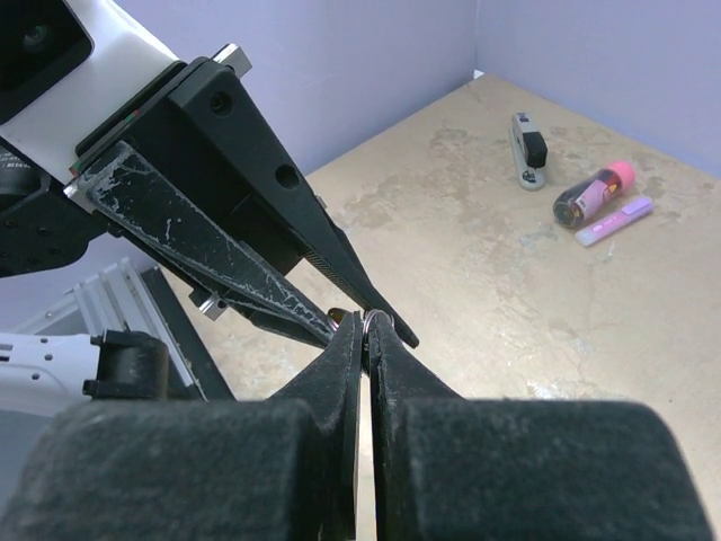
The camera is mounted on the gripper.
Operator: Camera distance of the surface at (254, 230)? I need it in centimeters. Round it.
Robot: It's 19 cm away.
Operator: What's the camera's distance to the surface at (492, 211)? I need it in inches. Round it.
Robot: I'd say 25 in.
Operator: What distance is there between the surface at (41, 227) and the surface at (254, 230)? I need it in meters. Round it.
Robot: Around 0.13 m.
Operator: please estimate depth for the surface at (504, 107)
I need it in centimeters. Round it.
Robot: Around 80 cm.
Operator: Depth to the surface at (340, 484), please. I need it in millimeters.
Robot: I'd say 58 mm.
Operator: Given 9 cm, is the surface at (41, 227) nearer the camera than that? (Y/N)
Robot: N.
